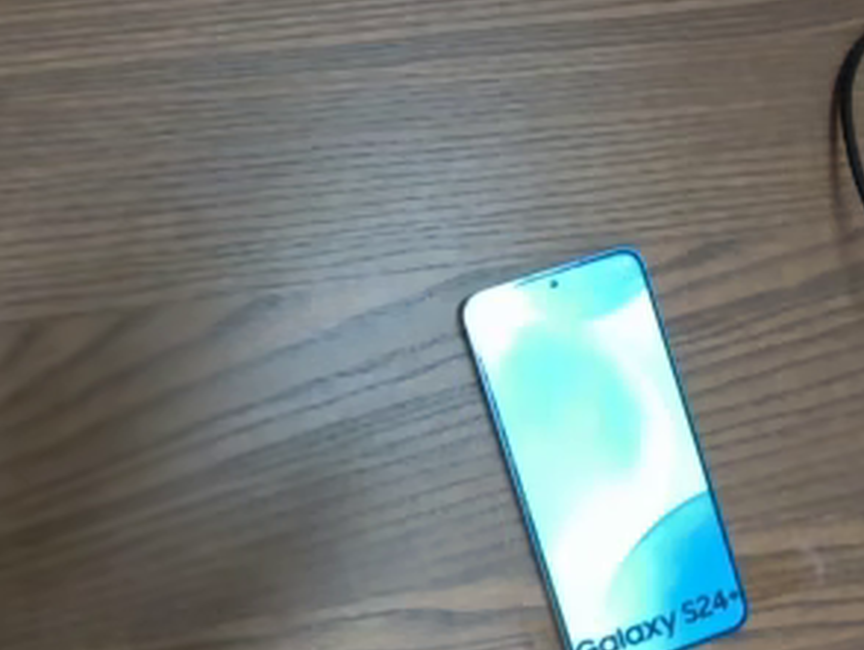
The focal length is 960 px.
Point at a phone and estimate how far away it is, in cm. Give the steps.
Position in the image: (565, 336)
Endpoints: (519, 492), (695, 436)
Size in pixels = √((695 − 519)² + (492 − 436)²) = 185 px
Physical size ≈ 7.4 cm
Depth = focal length × physical size ÷ size in pixels = 960 × 7.4 ÷ 185 = 38.4 cm
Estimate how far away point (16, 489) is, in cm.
34.2
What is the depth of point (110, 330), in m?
0.349
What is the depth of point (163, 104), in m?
0.353
